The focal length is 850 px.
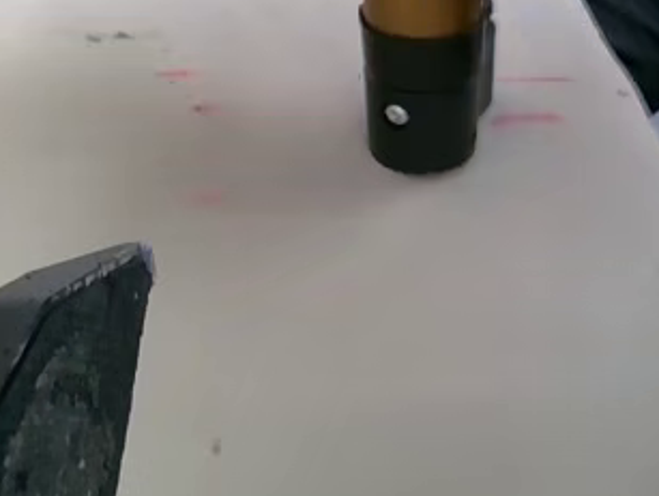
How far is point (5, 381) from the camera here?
0.216 ft

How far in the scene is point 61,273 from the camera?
0.279 ft

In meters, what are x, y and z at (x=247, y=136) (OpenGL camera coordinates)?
(-0.023, 0.031, -0.235)

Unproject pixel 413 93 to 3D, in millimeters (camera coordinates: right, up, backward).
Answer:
(21, 39, -209)

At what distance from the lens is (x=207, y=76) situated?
0.835 feet

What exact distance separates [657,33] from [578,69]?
0.503 m

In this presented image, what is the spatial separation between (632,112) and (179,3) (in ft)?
0.505

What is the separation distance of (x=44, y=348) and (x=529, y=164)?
6.96 inches

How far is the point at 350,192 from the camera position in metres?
0.220

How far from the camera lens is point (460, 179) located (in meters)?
0.223

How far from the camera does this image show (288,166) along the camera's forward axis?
8.93 inches

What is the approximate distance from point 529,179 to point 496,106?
33 mm

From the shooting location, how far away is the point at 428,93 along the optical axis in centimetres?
20.8

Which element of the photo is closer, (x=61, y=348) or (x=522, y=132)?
(x=61, y=348)

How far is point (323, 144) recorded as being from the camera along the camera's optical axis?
233 mm

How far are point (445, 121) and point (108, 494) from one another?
5.86 inches

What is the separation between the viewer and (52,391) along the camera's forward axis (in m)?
0.073

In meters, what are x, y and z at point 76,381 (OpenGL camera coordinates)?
(-0.023, -0.012, -0.078)

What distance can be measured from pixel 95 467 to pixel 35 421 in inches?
0.58
